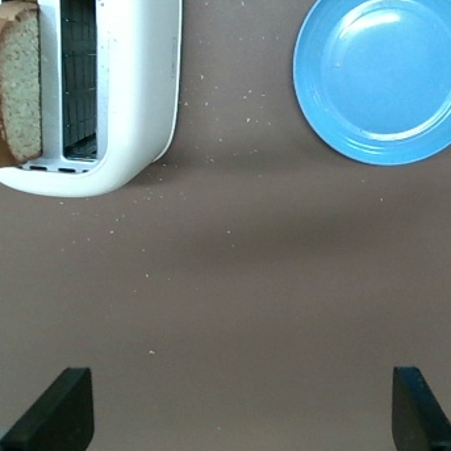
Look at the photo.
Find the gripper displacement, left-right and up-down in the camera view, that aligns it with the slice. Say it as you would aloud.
Left: sixteen centimetres and up: thirteen centimetres.
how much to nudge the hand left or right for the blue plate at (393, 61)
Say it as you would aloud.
Right: thirteen centimetres.
